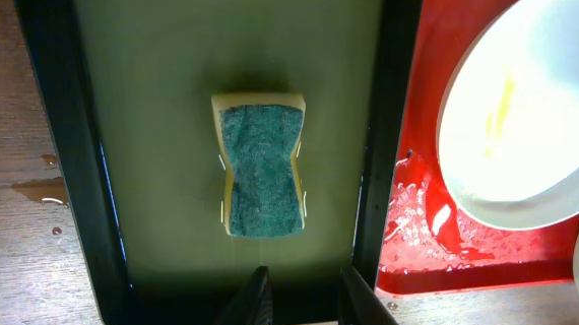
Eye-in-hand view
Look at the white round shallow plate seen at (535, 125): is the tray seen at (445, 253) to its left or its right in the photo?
Left.
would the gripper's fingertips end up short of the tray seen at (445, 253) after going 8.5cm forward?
Yes.
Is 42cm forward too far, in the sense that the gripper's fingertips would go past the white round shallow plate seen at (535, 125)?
Yes.
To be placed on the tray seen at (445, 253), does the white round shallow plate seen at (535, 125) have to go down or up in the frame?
Down.
